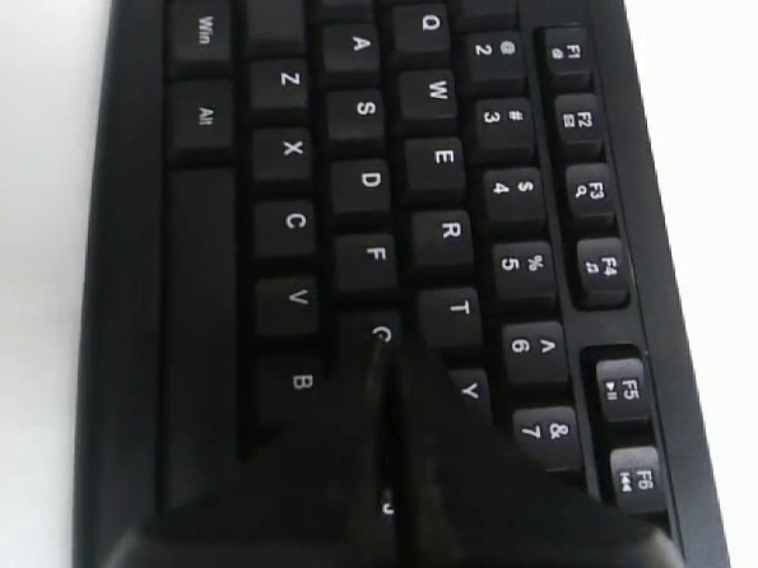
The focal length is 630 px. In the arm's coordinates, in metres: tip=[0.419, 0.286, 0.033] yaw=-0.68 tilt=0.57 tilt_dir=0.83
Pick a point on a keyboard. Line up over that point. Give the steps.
Keyboard: pixel (352, 148)
Going straight down, the gripper lands at: (381, 406)
Error right in the image ~ -0.008 m
Error up in the image ~ 0.063 m
Image right, in the arm's axes = (cos(yaw), sin(yaw)) = (cos(-0.68), sin(-0.68)) = (0.778, -0.629)
Image up, in the arm's axes = (-sin(yaw), cos(yaw)) = (0.629, 0.778)
Move = error right * image right + error up * image up = -0.008 * (0.778, -0.629) + 0.063 * (0.629, 0.778) = (0.033, 0.054) m
Target = tip + move = (0.419, 0.286) + (0.033, 0.054) = (0.452, 0.340) m
Length of the move = sqrt(0.033**2 + 0.054**2) = 0.063 m
Already lined up (within 0.02 m)? 0.063 >= 0.02, so no
